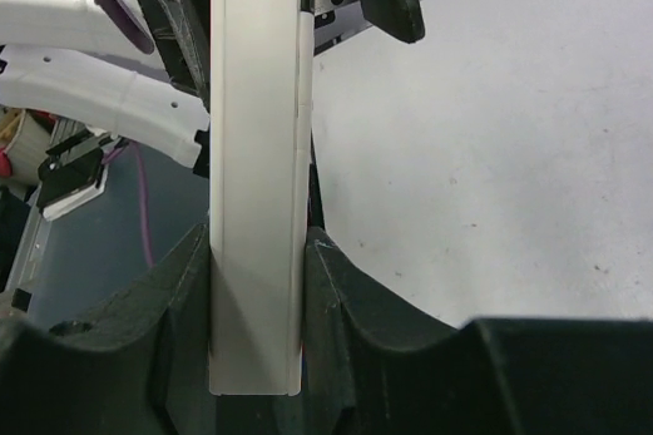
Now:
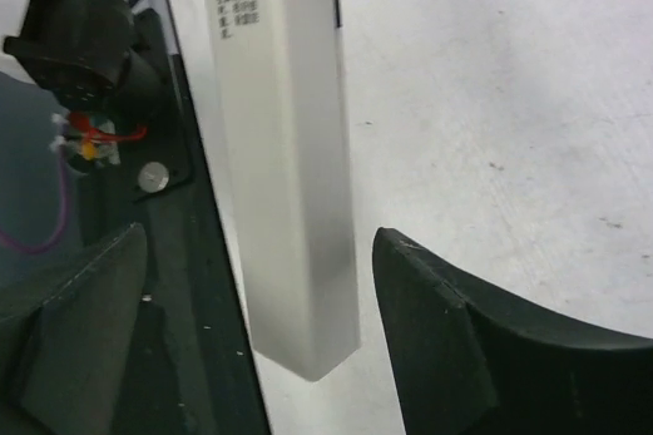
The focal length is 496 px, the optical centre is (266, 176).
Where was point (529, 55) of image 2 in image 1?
[635, 168]
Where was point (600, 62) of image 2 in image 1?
out of view
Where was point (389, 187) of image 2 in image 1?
[491, 283]
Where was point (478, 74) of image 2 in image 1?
[582, 184]
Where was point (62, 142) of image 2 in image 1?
hidden
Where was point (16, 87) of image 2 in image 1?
[184, 186]
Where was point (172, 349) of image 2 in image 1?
[279, 415]
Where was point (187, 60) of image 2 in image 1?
[320, 169]
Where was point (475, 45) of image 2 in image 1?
[580, 159]
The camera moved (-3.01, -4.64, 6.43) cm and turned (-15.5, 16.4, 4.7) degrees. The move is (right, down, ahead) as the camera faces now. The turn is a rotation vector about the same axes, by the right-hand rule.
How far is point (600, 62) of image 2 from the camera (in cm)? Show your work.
Match in image 1: out of view, so can't triangulate
Depth by eye ≈ 34.7 cm
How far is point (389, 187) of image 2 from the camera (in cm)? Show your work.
Match in image 1: (491, 283)
Lens distortion: small
Corrected for the turn = (491, 283) rotated by (15.5, -16.4, -4.7) degrees = (335, 132)
Shift in y = 132 − 187 = -55 px
Pixels from centre = 132 − 176 = -44 px
Depth = (focal length × move down − pixels from centre × move ahead) ÷ shift = (496 × (-4.64) − (-44) × 6.43) ÷ (-55) = (-2301.44 − (-282.92)) ÷ (-55) = -2018.52 ÷ (-55) = 36.7 cm
